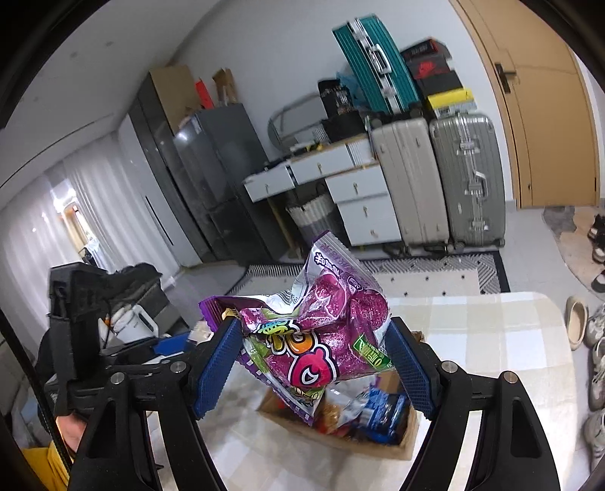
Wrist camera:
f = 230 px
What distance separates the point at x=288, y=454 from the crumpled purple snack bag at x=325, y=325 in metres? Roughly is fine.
Roughly 0.31 m
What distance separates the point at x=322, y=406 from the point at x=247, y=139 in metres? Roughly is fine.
Roughly 2.05 m
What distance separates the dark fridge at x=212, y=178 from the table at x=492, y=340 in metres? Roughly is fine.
Roughly 2.04 m
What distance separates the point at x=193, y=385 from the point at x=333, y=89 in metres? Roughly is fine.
Roughly 1.40 m
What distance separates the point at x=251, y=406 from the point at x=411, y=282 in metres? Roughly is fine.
Roughly 0.99 m
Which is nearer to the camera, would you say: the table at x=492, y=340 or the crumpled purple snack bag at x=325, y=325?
The crumpled purple snack bag
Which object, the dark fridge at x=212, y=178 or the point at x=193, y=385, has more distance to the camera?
The dark fridge at x=212, y=178
